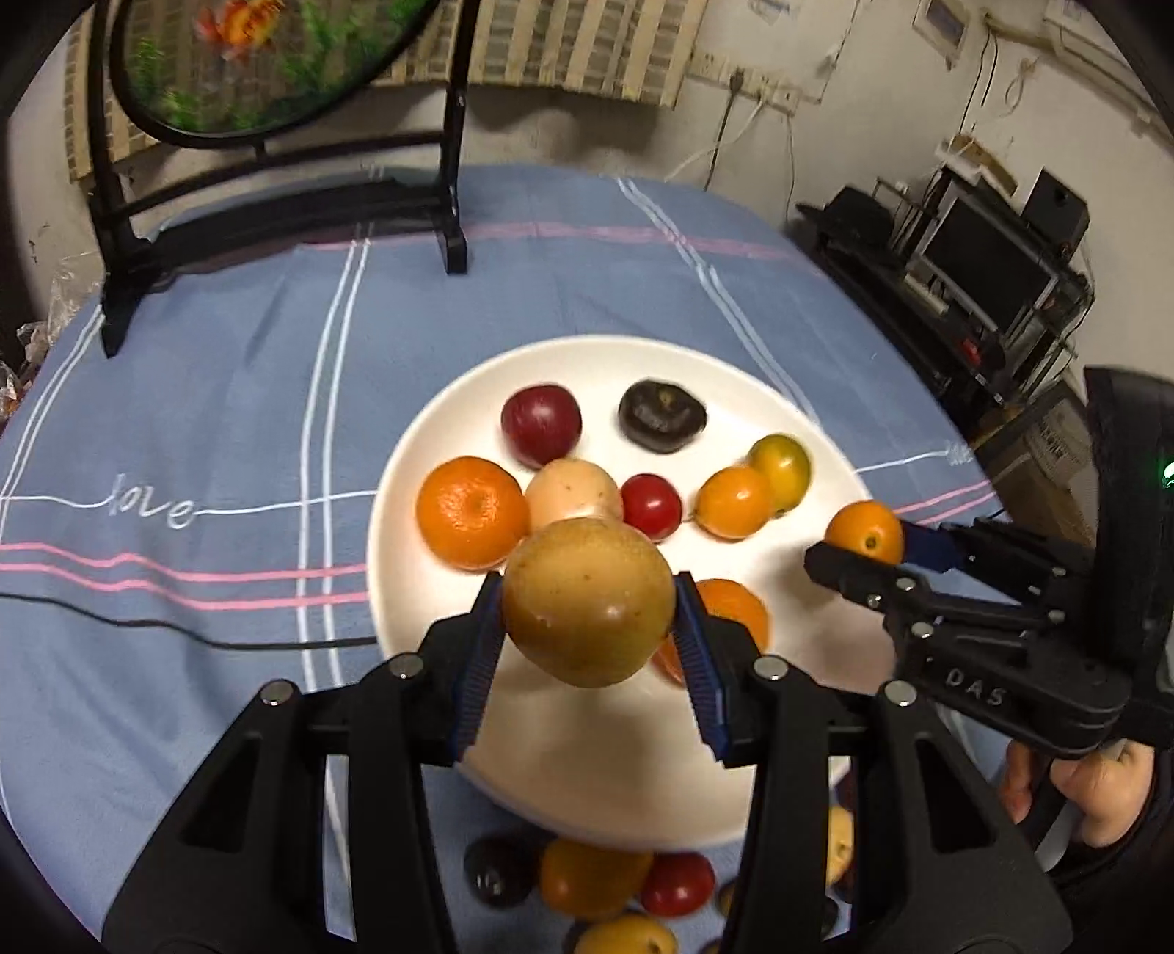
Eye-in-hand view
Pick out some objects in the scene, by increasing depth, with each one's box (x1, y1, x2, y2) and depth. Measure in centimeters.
beige round fruit: [503, 517, 676, 688]; 10.0 cm
white plate: [368, 336, 893, 851]; 14.6 cm
beige round fruit: [525, 458, 623, 531]; 18.6 cm
red cherry tomato: [621, 473, 683, 542]; 19.6 cm
beige round fruit: [747, 434, 812, 514]; 21.7 cm

